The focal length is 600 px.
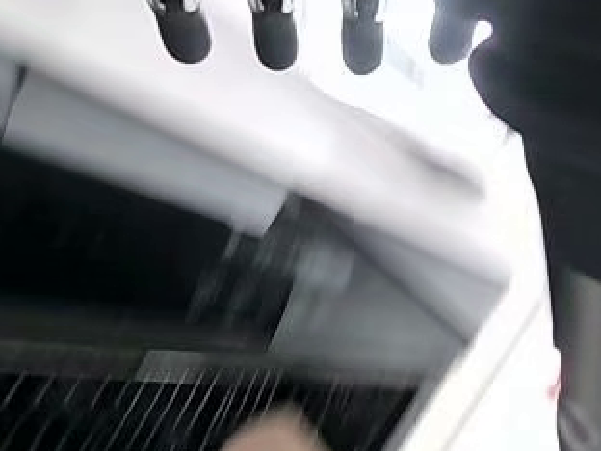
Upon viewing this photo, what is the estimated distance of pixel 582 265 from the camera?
84 millimetres

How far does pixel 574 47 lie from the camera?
5.9 centimetres

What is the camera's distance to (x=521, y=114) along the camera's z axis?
66 mm

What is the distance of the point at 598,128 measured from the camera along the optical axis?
0.197 feet

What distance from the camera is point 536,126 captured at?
65mm
